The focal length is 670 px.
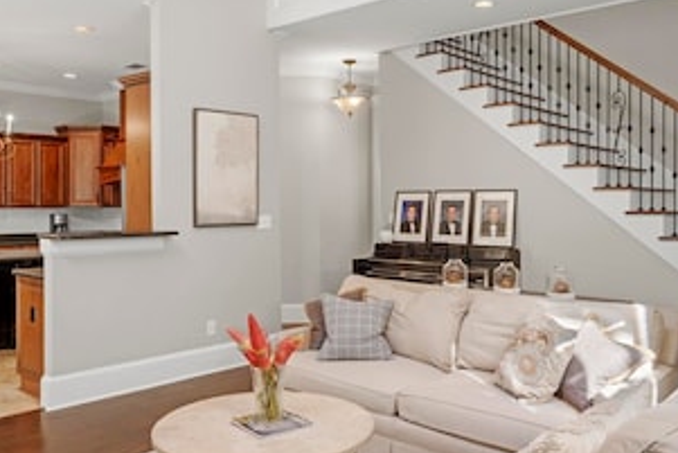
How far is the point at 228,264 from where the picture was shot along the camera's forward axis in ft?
18.1

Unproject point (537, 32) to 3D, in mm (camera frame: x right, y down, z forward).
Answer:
(2134, -2081, 7141)

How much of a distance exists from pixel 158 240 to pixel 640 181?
176 inches

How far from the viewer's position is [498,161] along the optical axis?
6.55 metres

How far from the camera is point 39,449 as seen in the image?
3.79 m

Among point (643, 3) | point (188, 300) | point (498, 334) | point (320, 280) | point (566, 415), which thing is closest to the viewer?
point (566, 415)

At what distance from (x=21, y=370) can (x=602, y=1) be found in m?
5.03

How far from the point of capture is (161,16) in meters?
5.03

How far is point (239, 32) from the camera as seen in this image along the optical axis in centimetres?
554

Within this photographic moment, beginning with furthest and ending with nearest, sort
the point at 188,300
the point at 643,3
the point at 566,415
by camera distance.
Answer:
the point at 643,3, the point at 188,300, the point at 566,415

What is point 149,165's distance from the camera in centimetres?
554

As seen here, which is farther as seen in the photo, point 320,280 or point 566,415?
point 320,280

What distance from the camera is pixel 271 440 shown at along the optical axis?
247 cm

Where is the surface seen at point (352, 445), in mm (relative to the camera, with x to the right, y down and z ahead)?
(51, 782, 2423)

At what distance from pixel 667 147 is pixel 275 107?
370 centimetres

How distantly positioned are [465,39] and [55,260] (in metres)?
4.84

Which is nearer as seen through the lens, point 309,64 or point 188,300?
point 188,300

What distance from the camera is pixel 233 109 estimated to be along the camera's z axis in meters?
5.48

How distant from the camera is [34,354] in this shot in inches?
189

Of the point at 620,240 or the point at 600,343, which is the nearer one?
the point at 600,343

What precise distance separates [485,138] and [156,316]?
3580 millimetres

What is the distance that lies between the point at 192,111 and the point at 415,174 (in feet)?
9.42

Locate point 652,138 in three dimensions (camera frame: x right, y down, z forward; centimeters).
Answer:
(293, -82, 621)
